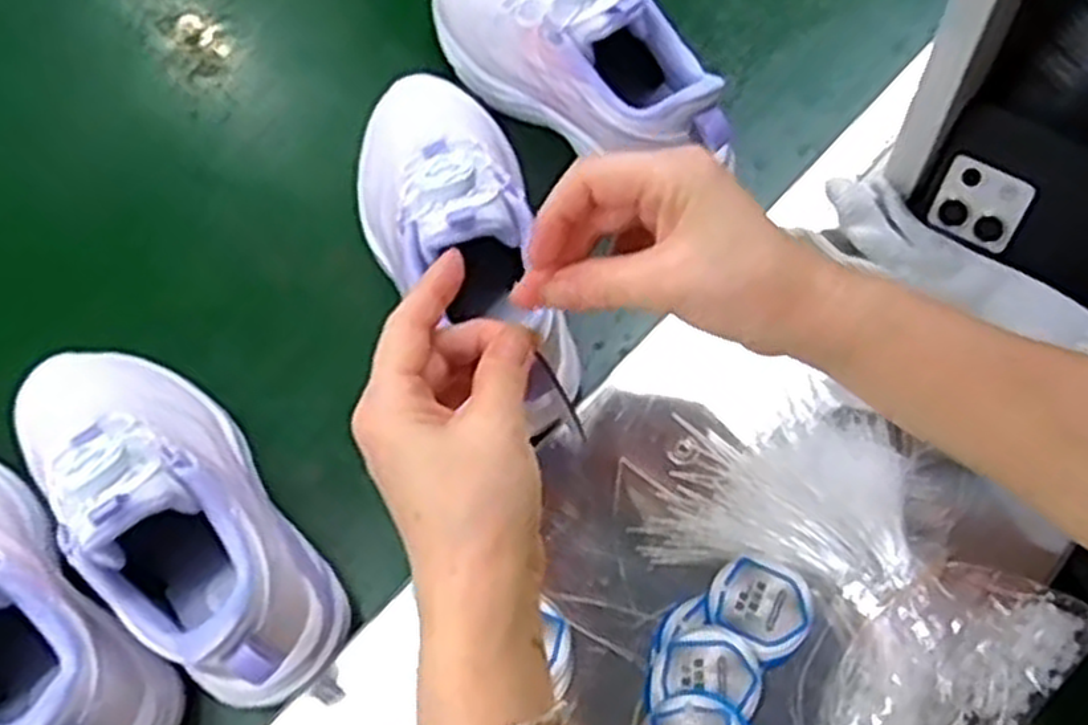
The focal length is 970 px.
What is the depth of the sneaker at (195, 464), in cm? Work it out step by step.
Edges: (55, 354), (285, 701)
Actual size across the view ≈ 19.1 cm
Size in the image = √((285 - 55)² + (701 - 354)²) = 416 px
Depth = focal length × actual size / size in the image = 970 × 19.1 / 416 = 44.5 cm
